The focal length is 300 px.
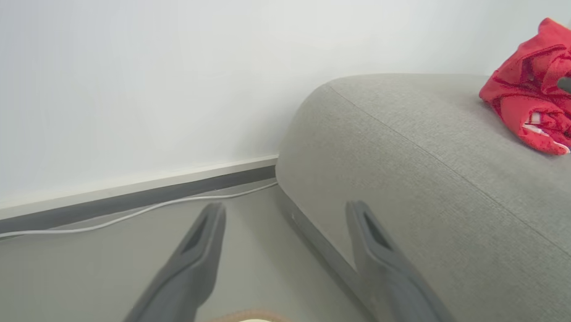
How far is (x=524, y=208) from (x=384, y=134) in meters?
0.195

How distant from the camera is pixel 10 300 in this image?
430 mm

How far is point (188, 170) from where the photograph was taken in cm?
68.3

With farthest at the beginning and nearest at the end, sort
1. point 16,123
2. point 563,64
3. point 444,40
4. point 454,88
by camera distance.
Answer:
point 444,40 > point 454,88 > point 16,123 > point 563,64

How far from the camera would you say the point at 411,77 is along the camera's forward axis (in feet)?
1.962

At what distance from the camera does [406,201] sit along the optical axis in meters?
0.399

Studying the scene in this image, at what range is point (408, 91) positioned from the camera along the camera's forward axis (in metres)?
0.516

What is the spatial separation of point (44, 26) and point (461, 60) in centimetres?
114.3

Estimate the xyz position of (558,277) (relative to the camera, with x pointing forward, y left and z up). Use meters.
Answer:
(0.282, -0.280, -0.118)

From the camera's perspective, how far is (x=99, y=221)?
1.926 ft

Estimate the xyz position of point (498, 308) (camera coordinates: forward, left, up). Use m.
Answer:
(0.313, -0.240, -0.164)

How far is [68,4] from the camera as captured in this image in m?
0.402

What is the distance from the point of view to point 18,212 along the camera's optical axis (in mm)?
506

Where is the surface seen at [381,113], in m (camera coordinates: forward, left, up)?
(0.464, -0.148, 0.073)

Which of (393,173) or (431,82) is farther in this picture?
(431,82)

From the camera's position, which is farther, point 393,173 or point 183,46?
point 183,46

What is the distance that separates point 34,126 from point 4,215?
0.174 meters

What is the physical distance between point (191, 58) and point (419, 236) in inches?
18.14

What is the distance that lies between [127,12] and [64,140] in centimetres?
23.1

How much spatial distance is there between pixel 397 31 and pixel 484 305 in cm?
67.1

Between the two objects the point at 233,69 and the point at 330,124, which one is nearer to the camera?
the point at 330,124

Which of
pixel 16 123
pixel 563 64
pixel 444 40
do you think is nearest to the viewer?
pixel 563 64

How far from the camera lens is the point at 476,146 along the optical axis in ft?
1.297
